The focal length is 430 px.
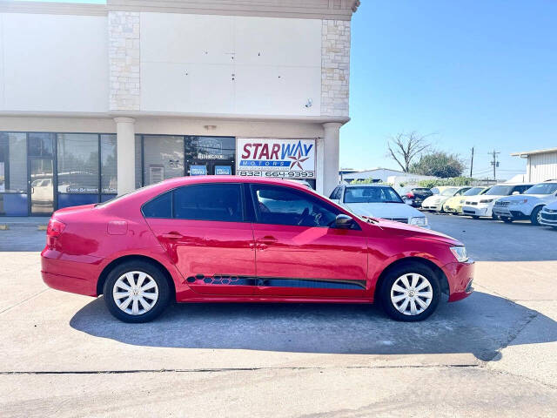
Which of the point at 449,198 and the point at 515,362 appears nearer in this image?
the point at 515,362

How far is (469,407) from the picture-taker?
10.2 ft

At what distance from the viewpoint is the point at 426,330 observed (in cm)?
468

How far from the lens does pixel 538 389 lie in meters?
3.39

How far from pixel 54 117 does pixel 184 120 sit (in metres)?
4.61

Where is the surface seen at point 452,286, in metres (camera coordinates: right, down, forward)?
(2.02, 0.90, 4.98)

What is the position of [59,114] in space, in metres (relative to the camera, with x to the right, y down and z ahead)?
(-7.62, -3.29, 15.00)

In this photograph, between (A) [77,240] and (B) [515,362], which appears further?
(A) [77,240]

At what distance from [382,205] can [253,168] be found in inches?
296

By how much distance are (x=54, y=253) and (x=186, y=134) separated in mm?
11657

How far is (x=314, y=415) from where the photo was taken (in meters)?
2.97

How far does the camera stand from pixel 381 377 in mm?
3578

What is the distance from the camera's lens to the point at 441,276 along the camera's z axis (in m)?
5.03

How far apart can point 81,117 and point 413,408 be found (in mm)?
15422

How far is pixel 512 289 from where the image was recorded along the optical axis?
6.50 metres

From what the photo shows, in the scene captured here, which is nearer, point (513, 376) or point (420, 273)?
point (513, 376)

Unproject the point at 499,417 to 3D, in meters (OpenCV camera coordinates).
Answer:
(1.53, 1.44, 2.98)

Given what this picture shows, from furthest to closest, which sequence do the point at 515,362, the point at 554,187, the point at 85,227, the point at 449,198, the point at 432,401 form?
the point at 449,198 → the point at 554,187 → the point at 85,227 → the point at 515,362 → the point at 432,401

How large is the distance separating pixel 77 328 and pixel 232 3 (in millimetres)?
12914

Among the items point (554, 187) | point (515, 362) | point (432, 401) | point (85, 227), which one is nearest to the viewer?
point (432, 401)

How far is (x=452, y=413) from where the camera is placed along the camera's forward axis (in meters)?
3.05

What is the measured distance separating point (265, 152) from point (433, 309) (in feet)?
38.4

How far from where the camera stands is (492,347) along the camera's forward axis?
4250 millimetres
